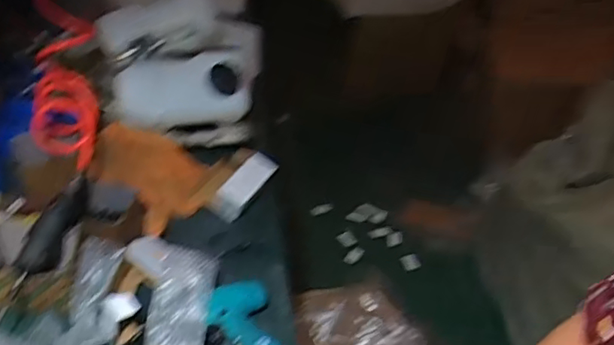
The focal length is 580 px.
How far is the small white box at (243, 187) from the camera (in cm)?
114.4
